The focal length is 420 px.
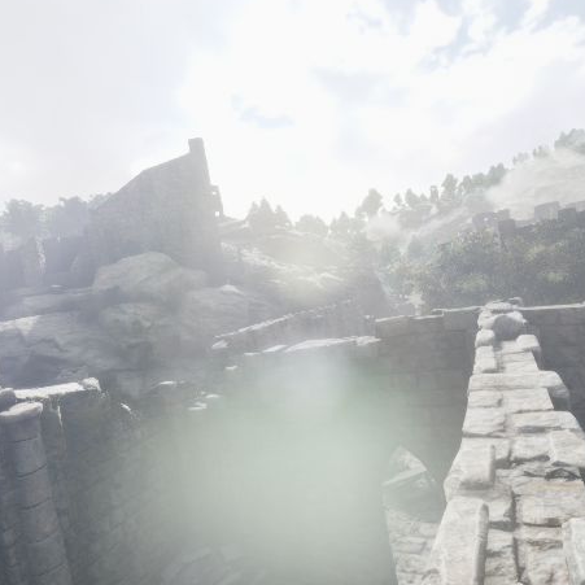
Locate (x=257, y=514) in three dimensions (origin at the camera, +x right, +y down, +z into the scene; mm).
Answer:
(-983, 6284, 11407)

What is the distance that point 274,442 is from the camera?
1102cm

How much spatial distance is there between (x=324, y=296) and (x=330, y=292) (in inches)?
42.6

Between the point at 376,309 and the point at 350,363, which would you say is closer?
the point at 350,363

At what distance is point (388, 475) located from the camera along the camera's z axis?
1574cm

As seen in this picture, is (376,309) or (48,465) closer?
(48,465)

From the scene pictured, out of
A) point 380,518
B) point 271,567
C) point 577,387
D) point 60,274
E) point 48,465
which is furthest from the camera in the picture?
point 60,274

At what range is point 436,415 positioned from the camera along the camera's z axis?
9018mm

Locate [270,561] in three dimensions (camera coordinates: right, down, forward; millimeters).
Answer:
(-616, 7569, 11274)

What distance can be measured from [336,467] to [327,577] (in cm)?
311

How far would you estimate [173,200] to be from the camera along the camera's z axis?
3733cm

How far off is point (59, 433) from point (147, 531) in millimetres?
3984

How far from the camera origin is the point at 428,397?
9.07m

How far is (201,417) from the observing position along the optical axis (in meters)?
12.0

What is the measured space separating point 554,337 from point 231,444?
8569 mm

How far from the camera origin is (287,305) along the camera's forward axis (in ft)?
113

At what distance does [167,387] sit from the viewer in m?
12.2

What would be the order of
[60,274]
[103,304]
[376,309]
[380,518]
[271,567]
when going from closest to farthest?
[380,518], [271,567], [103,304], [60,274], [376,309]

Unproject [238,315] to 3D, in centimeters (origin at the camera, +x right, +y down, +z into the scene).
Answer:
(-400, 182, 3083)

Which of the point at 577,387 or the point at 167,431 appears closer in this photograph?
the point at 577,387

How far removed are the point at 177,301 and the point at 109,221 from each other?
1137 cm

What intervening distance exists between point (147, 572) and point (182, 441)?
11.1 ft

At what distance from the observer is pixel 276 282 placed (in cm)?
3491
